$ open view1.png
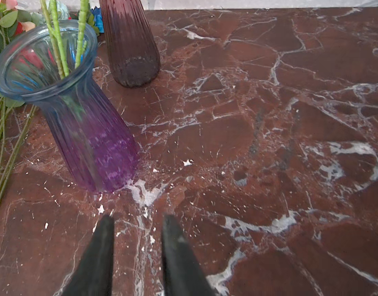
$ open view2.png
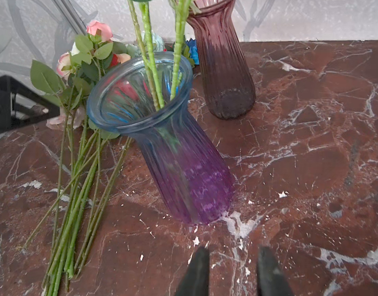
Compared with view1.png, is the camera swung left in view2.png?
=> yes
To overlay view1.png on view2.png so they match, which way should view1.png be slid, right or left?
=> right
